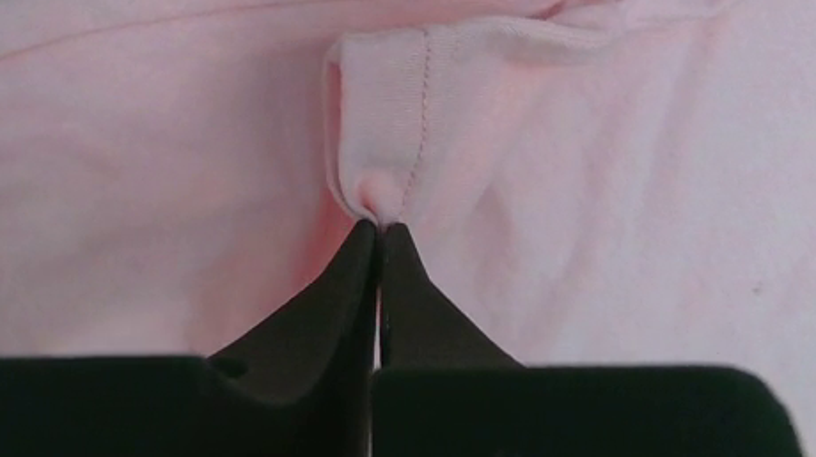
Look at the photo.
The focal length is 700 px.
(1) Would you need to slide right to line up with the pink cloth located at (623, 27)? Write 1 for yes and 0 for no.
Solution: 1
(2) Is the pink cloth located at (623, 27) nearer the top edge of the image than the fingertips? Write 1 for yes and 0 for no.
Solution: 1
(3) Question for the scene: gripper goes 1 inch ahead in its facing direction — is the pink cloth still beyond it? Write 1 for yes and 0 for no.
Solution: 1
